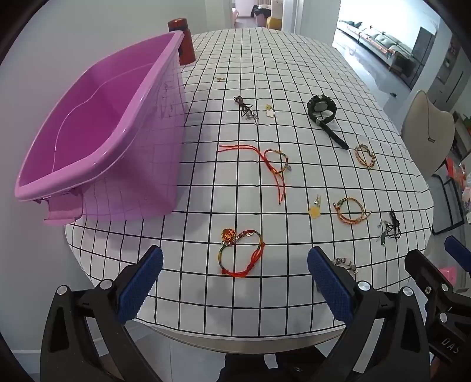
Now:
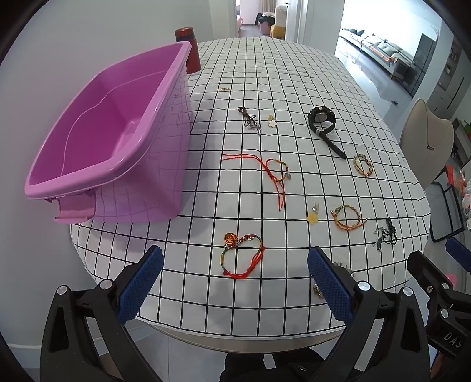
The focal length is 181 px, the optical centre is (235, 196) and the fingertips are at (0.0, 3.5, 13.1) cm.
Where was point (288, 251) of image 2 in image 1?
[289, 247]
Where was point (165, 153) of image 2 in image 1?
[157, 146]
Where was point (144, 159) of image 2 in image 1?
[132, 152]
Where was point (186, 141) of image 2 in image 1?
[180, 133]
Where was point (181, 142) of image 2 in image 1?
[174, 135]
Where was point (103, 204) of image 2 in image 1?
[96, 202]
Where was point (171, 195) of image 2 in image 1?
[165, 190]
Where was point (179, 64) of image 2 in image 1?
[170, 52]
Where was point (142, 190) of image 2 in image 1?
[133, 185]
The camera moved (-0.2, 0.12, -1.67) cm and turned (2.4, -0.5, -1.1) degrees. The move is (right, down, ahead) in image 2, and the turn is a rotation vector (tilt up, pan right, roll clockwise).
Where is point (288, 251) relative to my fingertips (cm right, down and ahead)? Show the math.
Match in image 1: (289, 247)
Lens distortion: small
Without the rotation = (289, 247) rotated by (-2.4, 0.5, 1.1) degrees = (290, 256)
Shift in y = 256 - 251 = 5 px, too small to triangulate
Estimated depth ≈ 26.2 cm
Right of the camera ≈ 8.1 cm
Down from the camera ≈ 8.6 cm
From the fingertips = (right, down, depth) - fingertips = (8.1, 8.6, 26.2) - (0.0, 3.5, 13.1) = (8.1, 5.1, 13.1) cm
If I closed now, would that point be between the fingertips? no
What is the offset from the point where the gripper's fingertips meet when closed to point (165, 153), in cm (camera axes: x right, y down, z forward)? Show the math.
Match in image 1: (157, 146)
Lens distortion: small
Without the rotation = (157, 146) rotated by (-2.4, 0.5, 1.1) degrees = (161, 153)
Shift in x = 161 - 165 = -4 px, too small to triangulate
Estimated depth ≈ 20.6 cm
Right of the camera ≈ -8.7 cm
Down from the camera ≈ -5.4 cm
From the fingertips = (right, down, depth) - fingertips = (-8.7, -5.4, 20.6) - (0.0, 3.5, 13.1) = (-8.7, -8.9, 7.5) cm
If I closed now, would that point be between the fingertips? no
